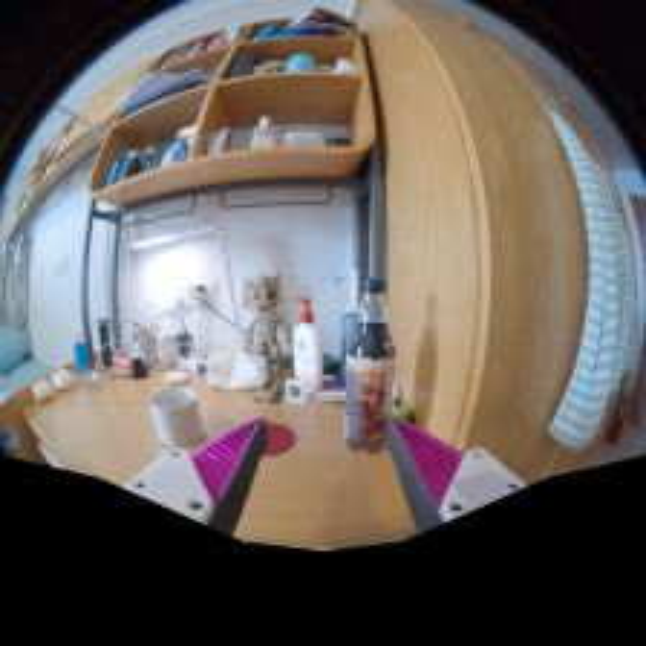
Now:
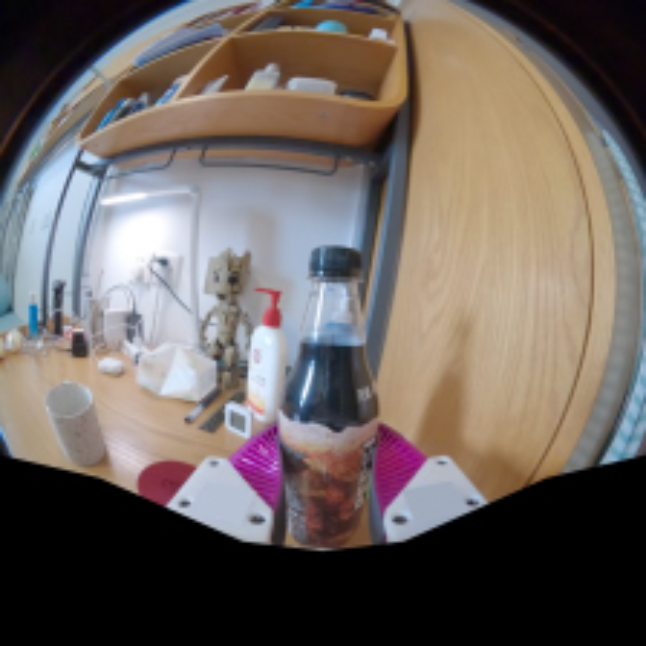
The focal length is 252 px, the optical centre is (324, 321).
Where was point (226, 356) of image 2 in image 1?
[272, 352]
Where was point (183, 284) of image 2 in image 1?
[222, 304]
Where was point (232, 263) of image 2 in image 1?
[268, 283]
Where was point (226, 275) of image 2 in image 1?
[265, 292]
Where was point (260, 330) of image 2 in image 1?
[300, 327]
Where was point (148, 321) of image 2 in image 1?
[196, 339]
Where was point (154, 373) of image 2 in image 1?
[221, 374]
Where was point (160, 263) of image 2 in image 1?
[198, 290]
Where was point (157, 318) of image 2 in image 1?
[202, 335]
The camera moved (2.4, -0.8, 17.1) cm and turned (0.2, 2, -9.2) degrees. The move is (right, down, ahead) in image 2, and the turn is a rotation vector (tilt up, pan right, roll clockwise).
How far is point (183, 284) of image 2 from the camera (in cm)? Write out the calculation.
In image 1: (222, 304)
Lens distortion: too large to triangulate
Estimated depth ≈ 56.6 cm
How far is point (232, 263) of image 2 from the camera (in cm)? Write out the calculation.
In image 1: (268, 283)
Lens distortion: too large to triangulate
Estimated depth ≈ 41.2 cm
